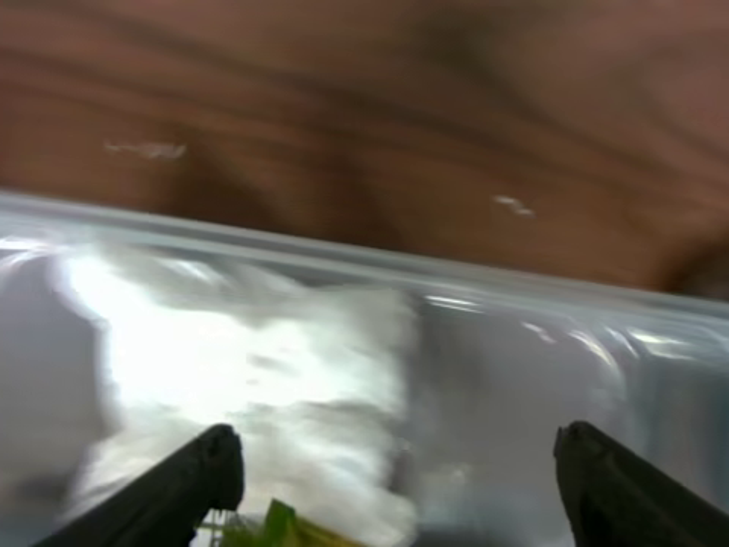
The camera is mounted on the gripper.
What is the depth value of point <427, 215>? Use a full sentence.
The picture puts point <427, 215> at a depth of 9.0 inches.
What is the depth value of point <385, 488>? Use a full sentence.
The picture puts point <385, 488> at a depth of 8.4 inches.
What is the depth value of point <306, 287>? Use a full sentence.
The picture puts point <306, 287> at a depth of 7.5 inches.
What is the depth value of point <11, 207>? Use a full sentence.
The picture puts point <11, 207> at a depth of 8.8 inches.
